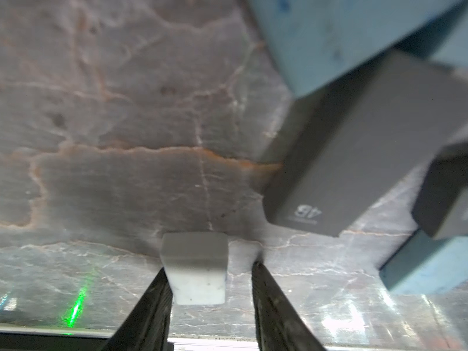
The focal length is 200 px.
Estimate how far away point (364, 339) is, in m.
0.176
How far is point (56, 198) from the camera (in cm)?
6.5
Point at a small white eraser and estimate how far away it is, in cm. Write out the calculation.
Pixel: (194, 254)
Endpoints: (164, 268), (227, 268)
Size in the image = 227 − 164 = 63 px
Physical size ≈ 2.4 cm
Distance = focal length × physical size ÷ size in the image = 200 × 2.4 ÷ 63 = 7.6 cm
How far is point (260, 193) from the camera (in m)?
0.062
